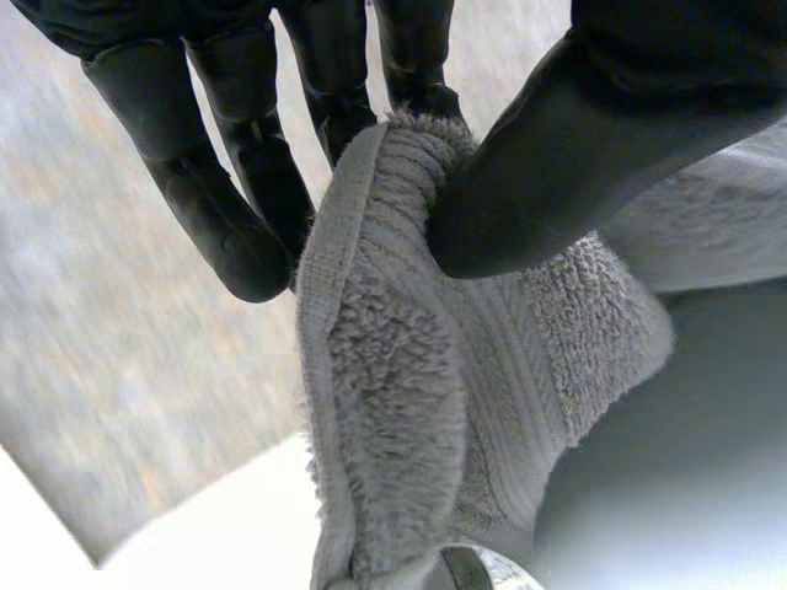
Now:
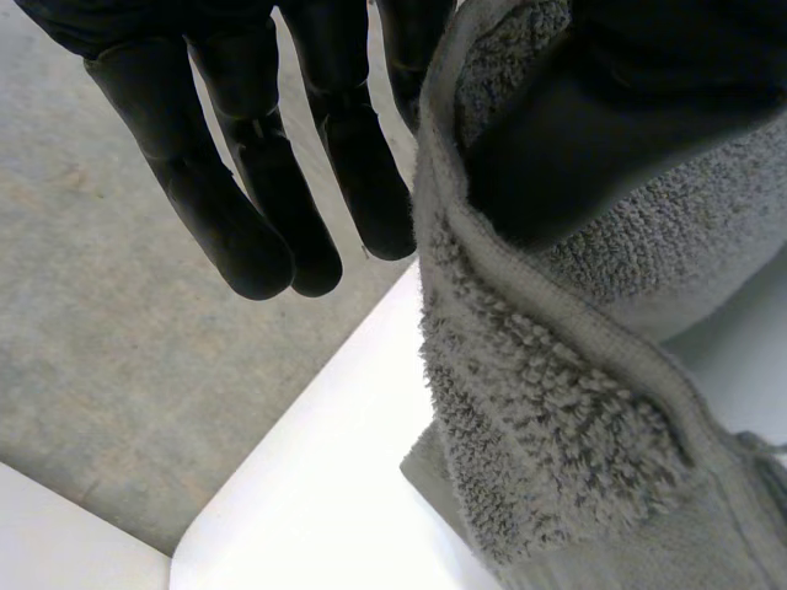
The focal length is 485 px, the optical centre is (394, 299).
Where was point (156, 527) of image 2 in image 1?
[97, 524]
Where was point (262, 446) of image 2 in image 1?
[243, 476]
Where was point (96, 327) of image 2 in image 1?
[116, 286]
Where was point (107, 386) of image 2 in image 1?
[104, 352]
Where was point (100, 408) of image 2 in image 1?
[87, 374]
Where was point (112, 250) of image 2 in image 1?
[161, 210]
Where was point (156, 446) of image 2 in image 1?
[131, 436]
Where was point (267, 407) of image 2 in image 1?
[264, 433]
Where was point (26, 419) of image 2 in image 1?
[8, 360]
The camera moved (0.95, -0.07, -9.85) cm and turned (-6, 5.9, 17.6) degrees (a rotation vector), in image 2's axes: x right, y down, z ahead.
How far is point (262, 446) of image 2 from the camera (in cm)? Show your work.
Same point in image 1: (243, 476)
Lens distortion: small
With the camera's turn undone = (243, 476) rotated by (6, -5.9, -17.6) degrees = (247, 470)
Parallax in y = 470 - 446 = 24 px
Pixels from centre = 470 - 299 = 171 px
Depth = (focal length × move down - pixels from centre × move ahead) / parallax = (485 × (-0.07) - 171 × (-9.85)) / 24 = (-33.95 - (-1684.35)) / 24 = 1650.4 / 24 = 68.8 cm
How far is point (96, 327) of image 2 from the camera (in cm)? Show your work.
Same point in image 1: (116, 286)
Lens distortion: small
With the camera's turn undone = (116, 286) rotated by (6, -5.9, -17.6) degrees = (48, 332)
Parallax in x = 48 - 96 = -48 px
Pixels from centre = 48 - 394 = -346 px
Depth = (focal length × move right - pixels from centre × move ahead) / parallax = (485 × 0.95 - (-346) × (-9.85)) / (-48) = (460.75 - 3408.1) / (-48) = -2947.35 / (-48) = 61.4 cm
